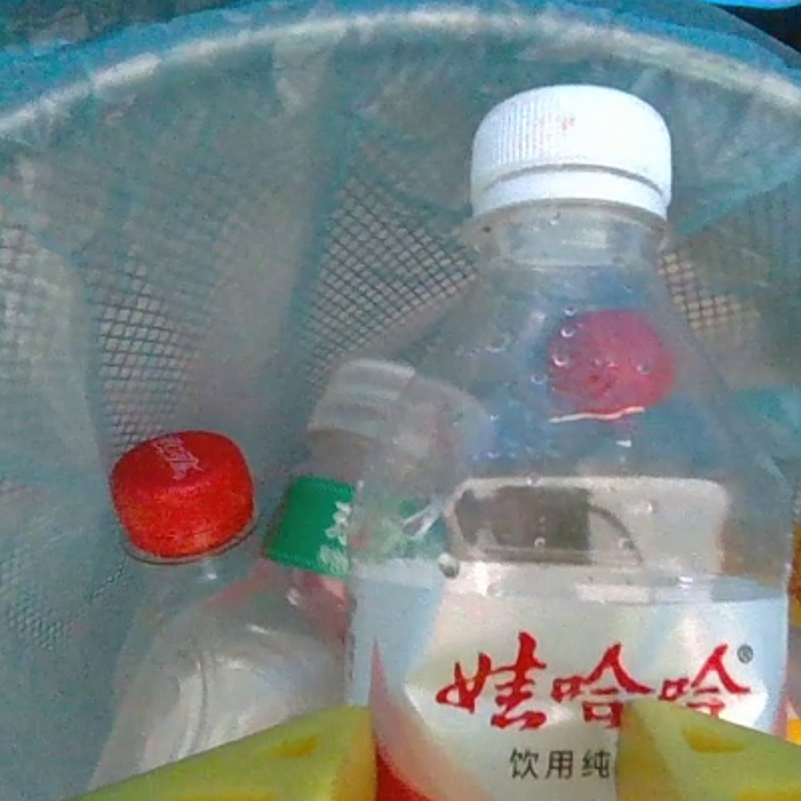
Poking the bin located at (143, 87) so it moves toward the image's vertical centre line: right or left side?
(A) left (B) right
(A)
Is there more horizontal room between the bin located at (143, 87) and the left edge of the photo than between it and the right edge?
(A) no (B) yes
(A)
